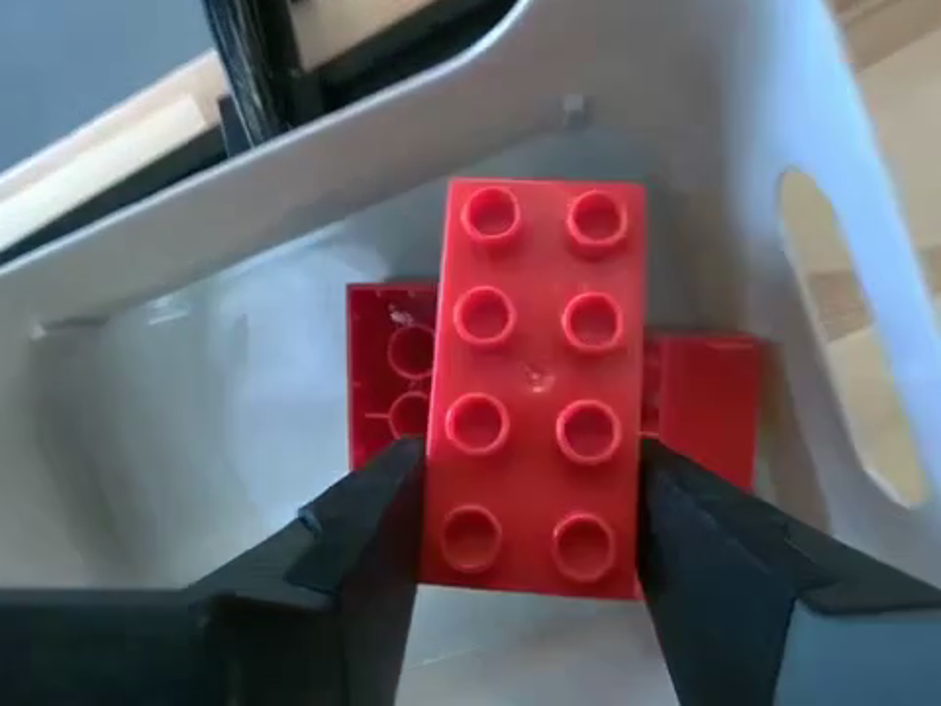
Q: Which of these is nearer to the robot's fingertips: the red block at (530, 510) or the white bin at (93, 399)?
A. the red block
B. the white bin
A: A
